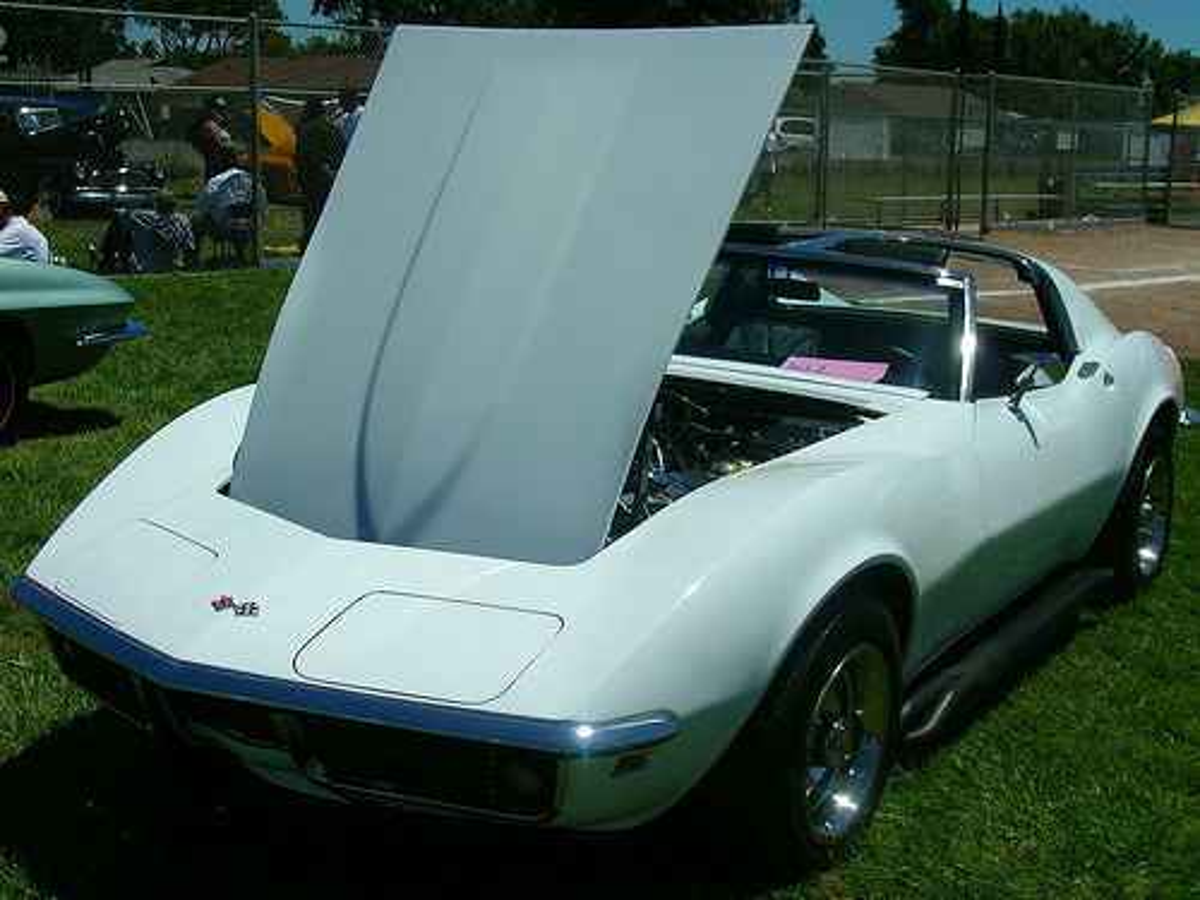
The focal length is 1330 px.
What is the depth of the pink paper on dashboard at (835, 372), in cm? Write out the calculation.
Endpoints: (782, 366), (887, 373)
Actual size ≈ 31.1 cm
Size in pixels = √((887 - 782)² + (373 - 366)²) = 105 px
Distance = focal length × actual size / size in pixels = 1330 × 31.1 / 105 = 393.9 cm
